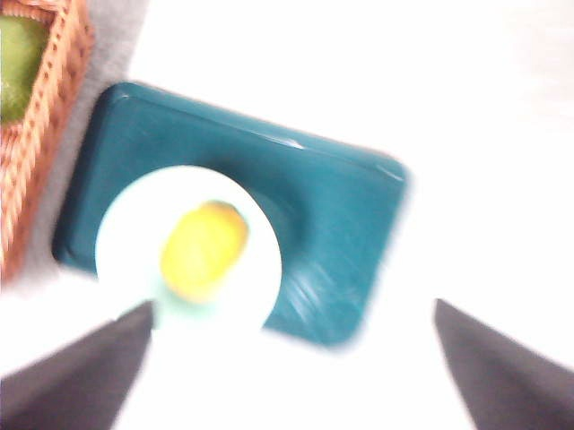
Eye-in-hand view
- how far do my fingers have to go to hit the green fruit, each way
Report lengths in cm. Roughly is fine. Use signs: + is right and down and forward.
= [-19, -9, 20]
